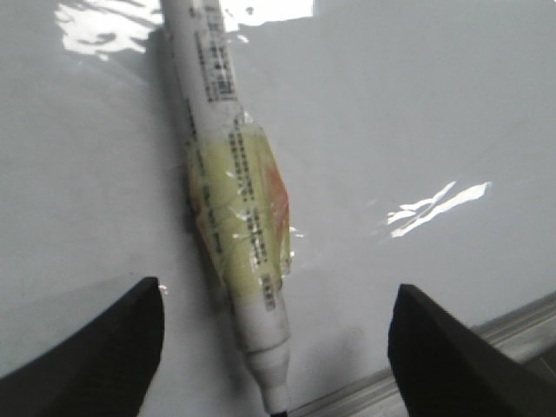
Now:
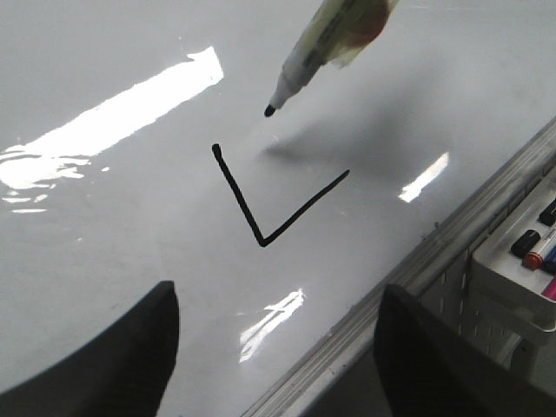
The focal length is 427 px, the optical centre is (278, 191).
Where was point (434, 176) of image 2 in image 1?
out of view
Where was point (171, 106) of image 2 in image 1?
out of view
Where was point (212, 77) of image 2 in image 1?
out of view
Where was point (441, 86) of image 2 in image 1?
out of view
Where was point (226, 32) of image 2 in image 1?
out of view
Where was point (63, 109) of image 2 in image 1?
out of view
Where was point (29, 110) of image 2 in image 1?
out of view
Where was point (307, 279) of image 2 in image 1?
[447, 261]
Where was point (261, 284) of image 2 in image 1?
[394, 243]
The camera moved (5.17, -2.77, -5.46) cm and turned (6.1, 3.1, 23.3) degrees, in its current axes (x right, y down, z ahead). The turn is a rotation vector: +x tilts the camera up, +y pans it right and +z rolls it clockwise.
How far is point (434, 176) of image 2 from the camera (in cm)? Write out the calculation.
In image 1: out of view, so can't triangulate
Depth ≈ 27.5 cm
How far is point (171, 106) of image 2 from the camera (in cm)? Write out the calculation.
In image 1: out of view, so can't triangulate
Depth ≈ 22.9 cm
